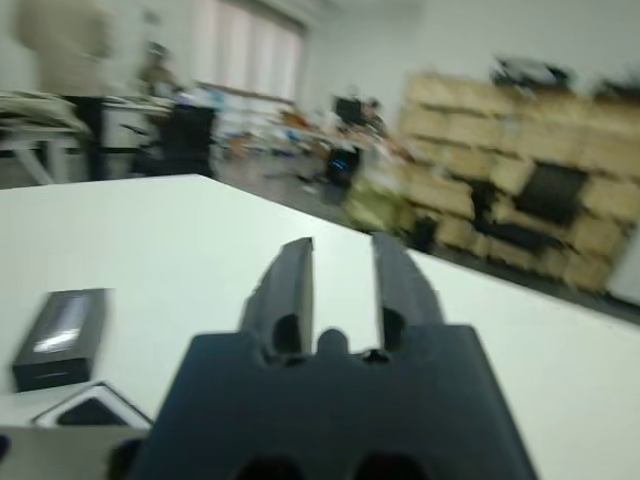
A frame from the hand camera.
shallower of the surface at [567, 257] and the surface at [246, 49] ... the surface at [567, 257]
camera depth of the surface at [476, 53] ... 2.92 m
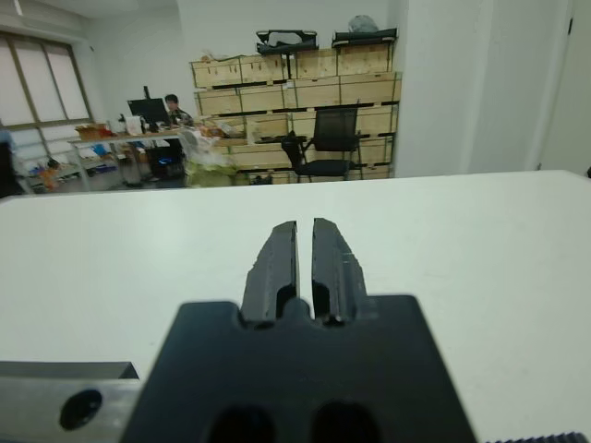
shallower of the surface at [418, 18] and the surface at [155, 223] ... the surface at [155, 223]
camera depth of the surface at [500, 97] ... 2.30 m
